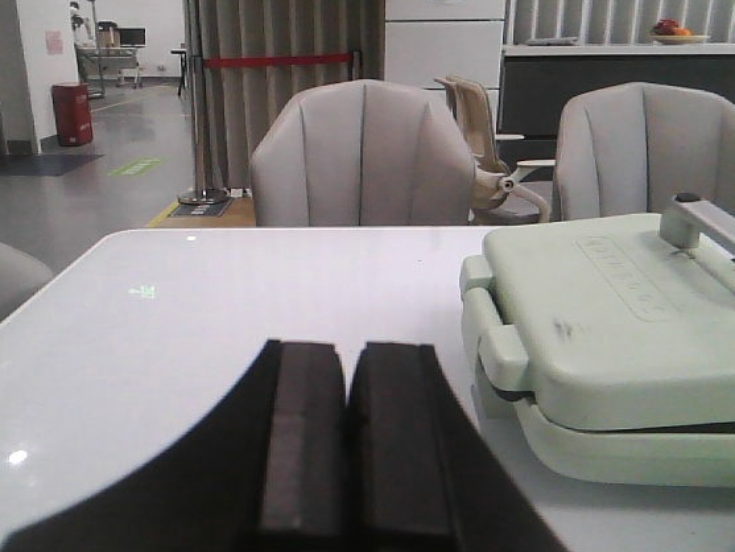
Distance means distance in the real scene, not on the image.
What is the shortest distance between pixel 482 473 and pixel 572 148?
4.447 ft

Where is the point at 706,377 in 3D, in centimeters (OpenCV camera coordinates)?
(18.1, 5.3, 35.7)

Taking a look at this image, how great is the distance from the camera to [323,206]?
1.545 meters

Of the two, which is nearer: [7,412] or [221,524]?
[221,524]

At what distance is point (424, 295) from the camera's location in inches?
28.03

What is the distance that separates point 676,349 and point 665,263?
114 mm

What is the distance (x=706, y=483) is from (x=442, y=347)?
24.9 cm

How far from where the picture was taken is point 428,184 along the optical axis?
1471 millimetres

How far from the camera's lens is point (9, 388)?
20.56 inches

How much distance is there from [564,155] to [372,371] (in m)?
1.327

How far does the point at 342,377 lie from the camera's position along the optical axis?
107 millimetres

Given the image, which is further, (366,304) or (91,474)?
(366,304)

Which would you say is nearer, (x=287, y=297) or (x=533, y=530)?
(x=533, y=530)

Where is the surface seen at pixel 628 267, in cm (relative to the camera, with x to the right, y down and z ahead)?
(18.7, -0.7, 47.2)

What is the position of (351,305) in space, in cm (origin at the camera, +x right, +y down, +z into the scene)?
(-1.7, 3.1, 68.5)

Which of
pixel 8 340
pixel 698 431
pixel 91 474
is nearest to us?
pixel 698 431

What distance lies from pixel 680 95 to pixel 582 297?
1182 mm

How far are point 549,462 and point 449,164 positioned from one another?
110.7 cm

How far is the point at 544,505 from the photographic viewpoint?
0.396 meters

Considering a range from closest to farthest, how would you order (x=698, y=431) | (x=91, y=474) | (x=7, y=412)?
(x=698, y=431) < (x=91, y=474) < (x=7, y=412)

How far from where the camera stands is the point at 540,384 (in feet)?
1.246

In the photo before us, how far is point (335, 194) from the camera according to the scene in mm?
1544

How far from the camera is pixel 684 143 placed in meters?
1.409
